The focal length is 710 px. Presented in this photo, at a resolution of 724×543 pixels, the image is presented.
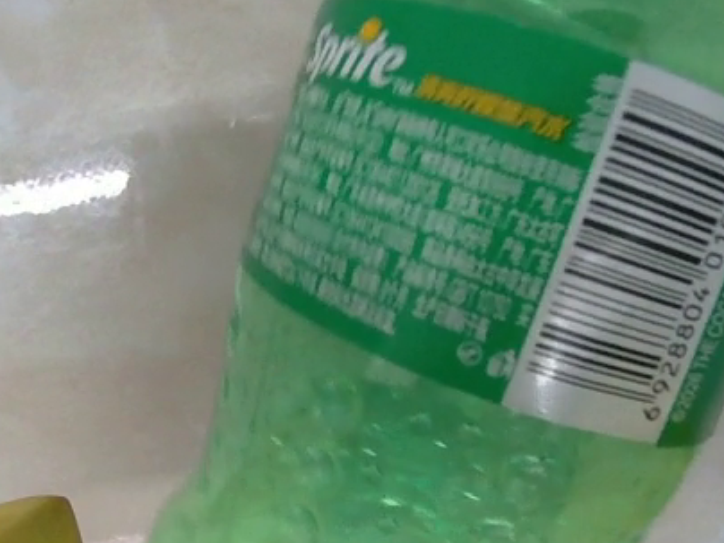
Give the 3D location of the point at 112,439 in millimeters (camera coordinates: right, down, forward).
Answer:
(-47, 32, 136)

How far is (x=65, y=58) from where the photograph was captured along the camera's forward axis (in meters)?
0.113

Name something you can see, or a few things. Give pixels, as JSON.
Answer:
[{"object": "green plastic Sprite bottle", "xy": [533, 278]}]

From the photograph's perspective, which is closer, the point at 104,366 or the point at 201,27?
the point at 201,27

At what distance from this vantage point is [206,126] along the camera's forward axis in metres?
0.116

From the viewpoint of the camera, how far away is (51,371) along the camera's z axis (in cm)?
13.2

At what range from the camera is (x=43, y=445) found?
0.449 feet

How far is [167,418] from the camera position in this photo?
13.5 cm

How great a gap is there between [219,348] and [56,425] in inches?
1.39

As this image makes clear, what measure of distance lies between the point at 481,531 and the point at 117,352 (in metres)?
0.078

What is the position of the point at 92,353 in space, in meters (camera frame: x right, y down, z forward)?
(-0.048, 0.015, 0.130)

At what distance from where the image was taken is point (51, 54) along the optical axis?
0.113 meters

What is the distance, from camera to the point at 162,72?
0.113 m

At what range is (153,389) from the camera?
5.22 inches

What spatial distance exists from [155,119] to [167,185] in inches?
0.43
